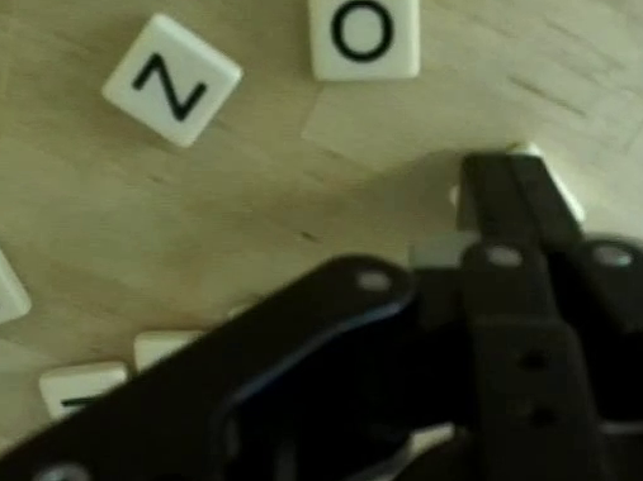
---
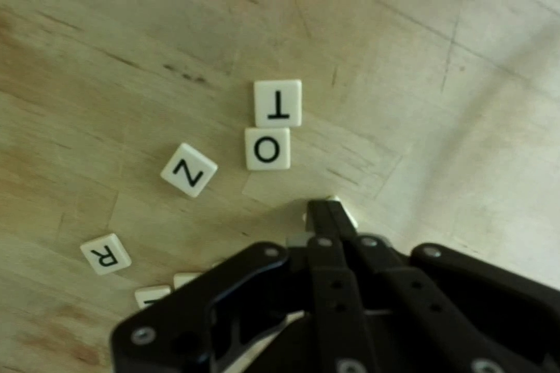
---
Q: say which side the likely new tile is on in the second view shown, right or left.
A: Left.
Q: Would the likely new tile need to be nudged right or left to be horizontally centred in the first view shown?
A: Right.
